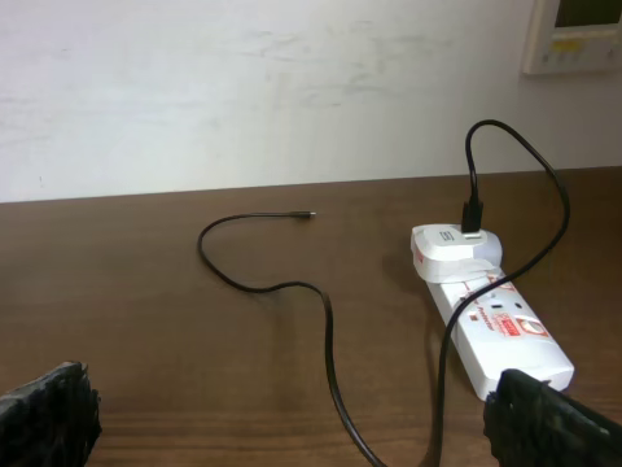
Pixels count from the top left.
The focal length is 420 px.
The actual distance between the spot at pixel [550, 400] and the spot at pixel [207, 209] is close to 52.5 cm.
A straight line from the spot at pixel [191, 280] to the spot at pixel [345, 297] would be 15.8 cm long.
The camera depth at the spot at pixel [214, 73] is 54.1 cm.
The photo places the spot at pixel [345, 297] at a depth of 39.7 cm.
